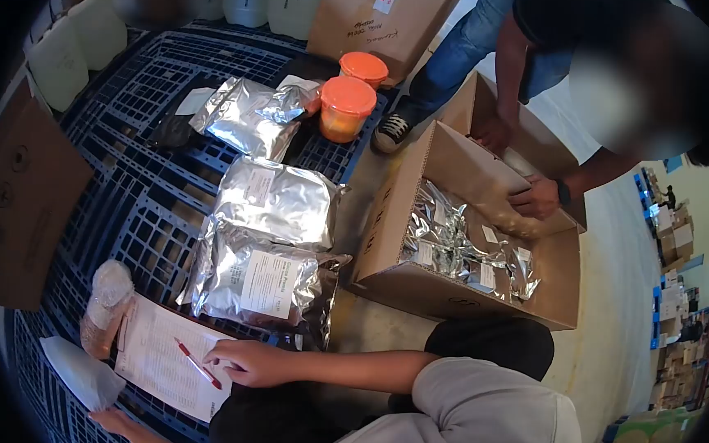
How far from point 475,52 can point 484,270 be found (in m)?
0.633

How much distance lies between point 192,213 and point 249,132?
33.0cm

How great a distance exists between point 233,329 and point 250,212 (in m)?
0.240

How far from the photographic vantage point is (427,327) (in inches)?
26.74

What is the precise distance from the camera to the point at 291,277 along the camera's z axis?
0.384 meters

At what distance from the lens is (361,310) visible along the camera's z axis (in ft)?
2.198

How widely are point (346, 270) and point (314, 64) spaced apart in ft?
2.298

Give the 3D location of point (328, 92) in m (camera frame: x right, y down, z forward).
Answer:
(-0.061, -0.295, 0.522)

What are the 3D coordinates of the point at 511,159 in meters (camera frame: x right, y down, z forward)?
(0.555, -0.221, 0.753)

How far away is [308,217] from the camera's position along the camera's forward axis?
1.535 ft

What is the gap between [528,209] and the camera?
0.477 metres

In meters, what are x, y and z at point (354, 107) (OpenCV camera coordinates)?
(-0.002, -0.276, 0.567)

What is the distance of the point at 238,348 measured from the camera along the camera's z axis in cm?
29.1

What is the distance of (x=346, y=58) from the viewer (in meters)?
0.589

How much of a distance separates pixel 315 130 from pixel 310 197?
249mm

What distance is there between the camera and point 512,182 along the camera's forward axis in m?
0.494

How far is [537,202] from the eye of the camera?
45.1 centimetres

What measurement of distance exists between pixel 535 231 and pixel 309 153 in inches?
27.51
